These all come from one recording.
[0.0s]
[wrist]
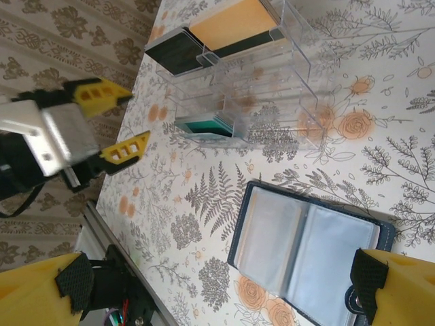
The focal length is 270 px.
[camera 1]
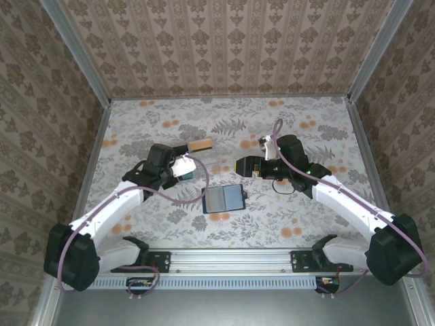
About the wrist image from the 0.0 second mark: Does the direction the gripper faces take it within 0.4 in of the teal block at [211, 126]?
Nope
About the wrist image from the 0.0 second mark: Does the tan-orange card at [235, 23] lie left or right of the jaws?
right
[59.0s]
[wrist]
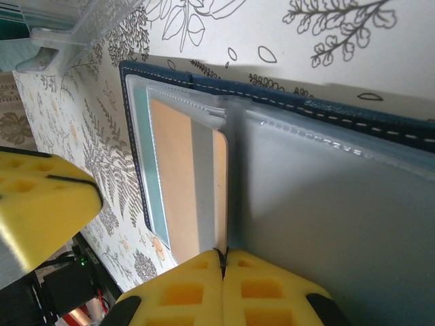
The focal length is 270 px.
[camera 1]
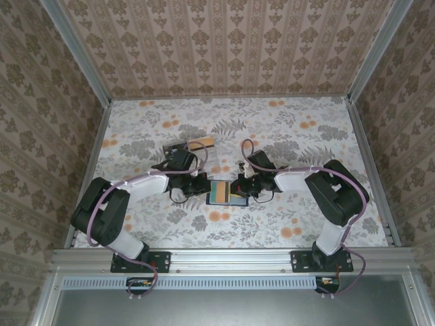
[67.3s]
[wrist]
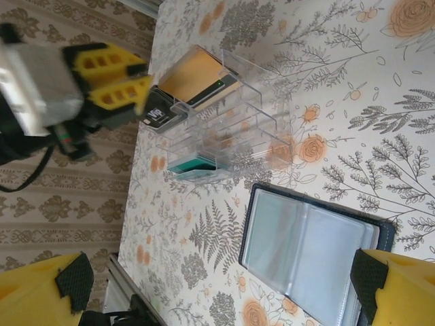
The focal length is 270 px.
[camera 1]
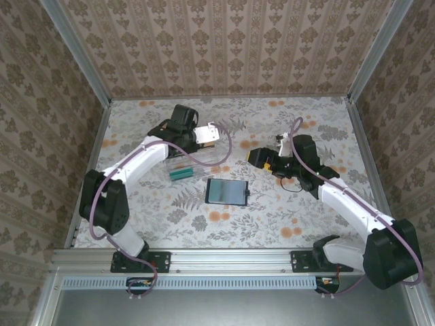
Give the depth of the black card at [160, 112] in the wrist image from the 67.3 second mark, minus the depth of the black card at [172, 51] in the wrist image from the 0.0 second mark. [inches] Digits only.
2.3
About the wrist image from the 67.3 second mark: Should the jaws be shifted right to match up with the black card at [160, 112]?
Nope
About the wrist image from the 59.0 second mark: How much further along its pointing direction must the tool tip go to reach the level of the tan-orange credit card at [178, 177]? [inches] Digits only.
1.1
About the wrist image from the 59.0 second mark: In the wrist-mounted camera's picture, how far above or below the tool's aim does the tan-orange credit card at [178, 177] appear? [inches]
up 0.8
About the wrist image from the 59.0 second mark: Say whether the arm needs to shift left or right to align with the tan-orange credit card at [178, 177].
left
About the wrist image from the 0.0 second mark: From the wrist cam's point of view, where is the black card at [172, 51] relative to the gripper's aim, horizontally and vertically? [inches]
left 2.1, then up 2.3
